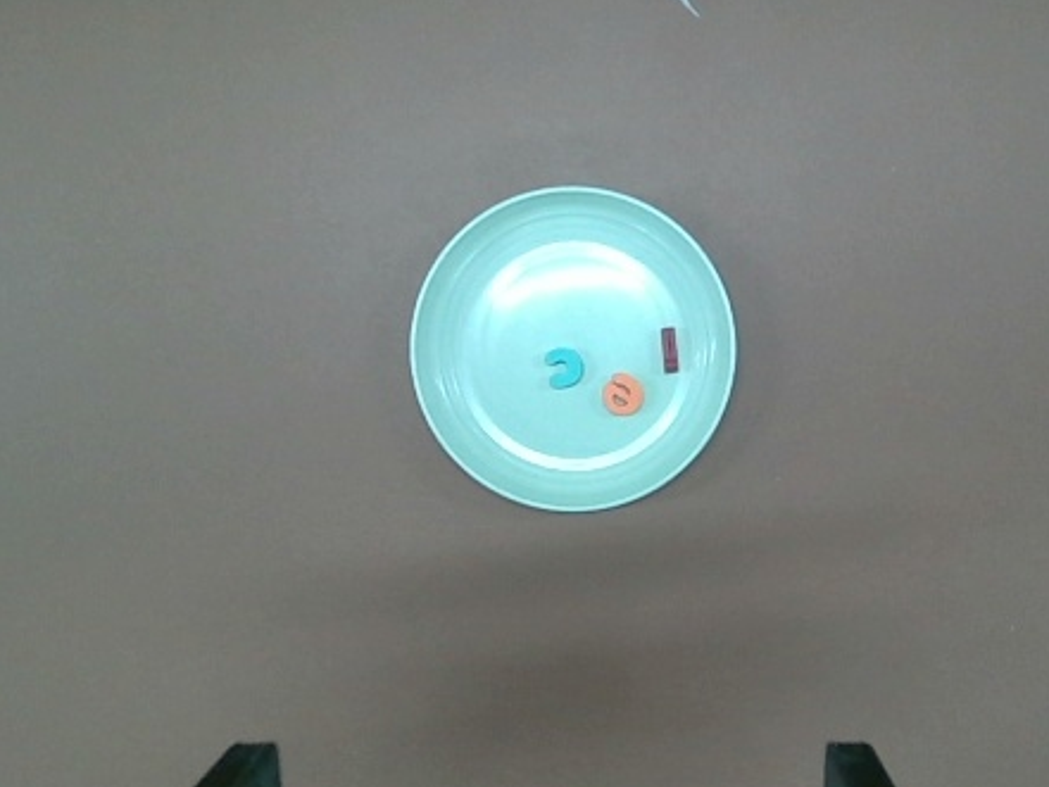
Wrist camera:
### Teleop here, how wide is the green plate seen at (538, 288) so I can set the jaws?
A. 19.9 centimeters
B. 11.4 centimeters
A

